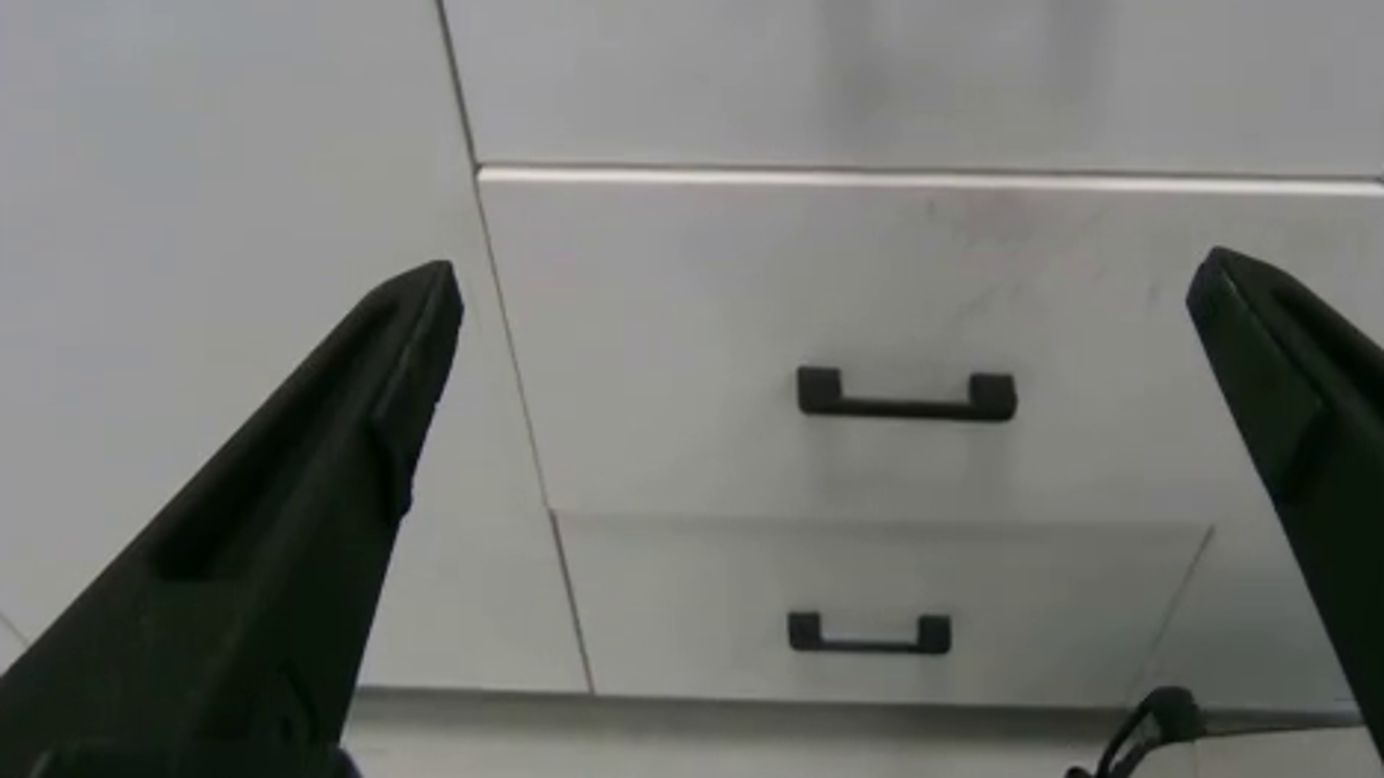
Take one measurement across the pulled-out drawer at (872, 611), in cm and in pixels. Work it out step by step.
Physical size ≈ 35.6 cm
Edge pixels: (576, 607), (1162, 616)
Size in pixels = √((1162 − 576)² + (616 − 607)²) = 586 px
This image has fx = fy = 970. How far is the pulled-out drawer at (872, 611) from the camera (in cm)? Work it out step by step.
Distance = focal length × physical size ÷ size in pixels = 970 × 35.6 ÷ 586 = 58.9 cm
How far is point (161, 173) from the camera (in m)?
0.397
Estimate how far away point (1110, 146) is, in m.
0.379
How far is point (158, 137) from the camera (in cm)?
38.7
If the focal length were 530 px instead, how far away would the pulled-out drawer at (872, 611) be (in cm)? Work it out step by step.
Distance = focal length × physical size ÷ size in pixels = 530 × 35.6 ÷ 586 = 32.2 cm
